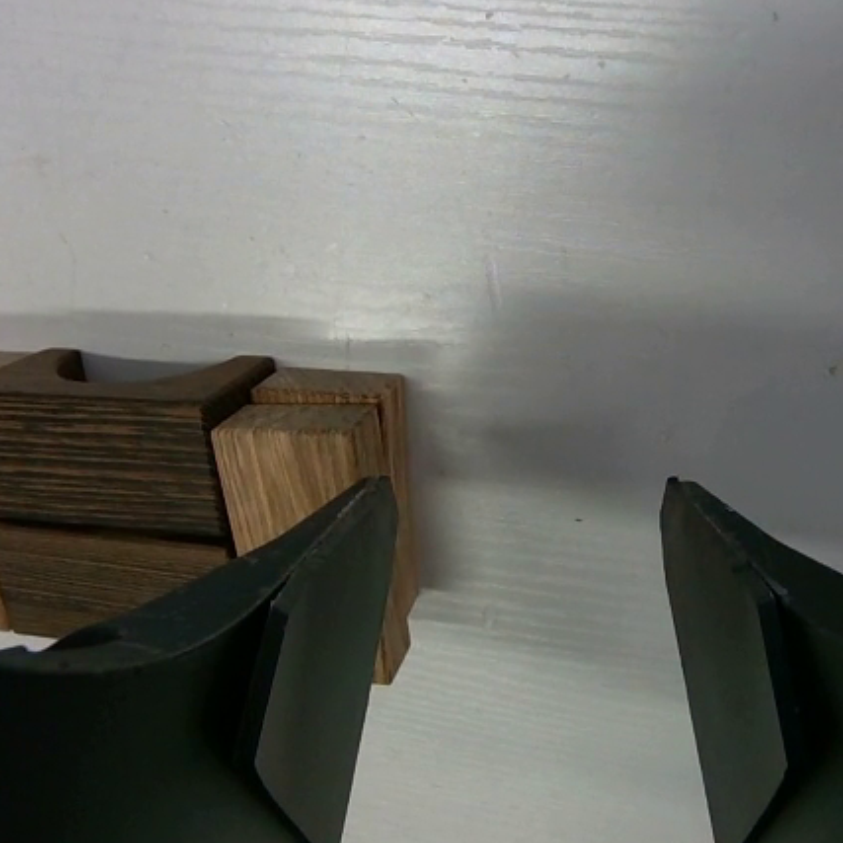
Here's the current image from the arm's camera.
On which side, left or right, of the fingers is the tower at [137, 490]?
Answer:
Left, I think.
